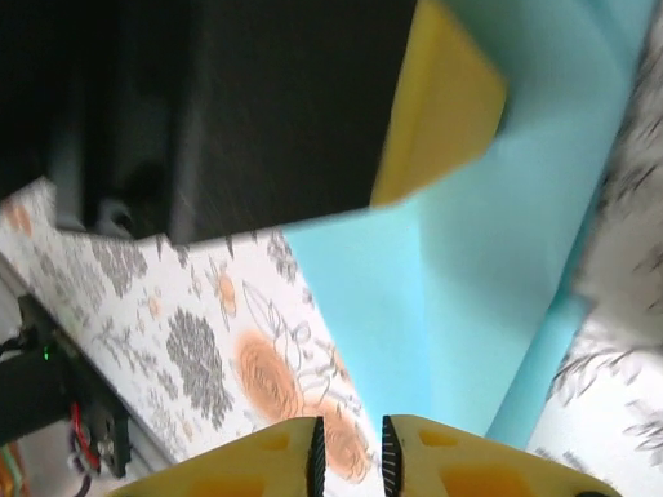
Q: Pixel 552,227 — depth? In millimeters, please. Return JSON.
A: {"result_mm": 109}
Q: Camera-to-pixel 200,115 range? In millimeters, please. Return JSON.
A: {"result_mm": 77}
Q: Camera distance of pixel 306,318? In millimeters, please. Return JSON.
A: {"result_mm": 180}
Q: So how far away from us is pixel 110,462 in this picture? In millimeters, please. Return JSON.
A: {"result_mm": 379}
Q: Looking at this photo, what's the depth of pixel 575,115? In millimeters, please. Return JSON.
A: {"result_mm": 100}
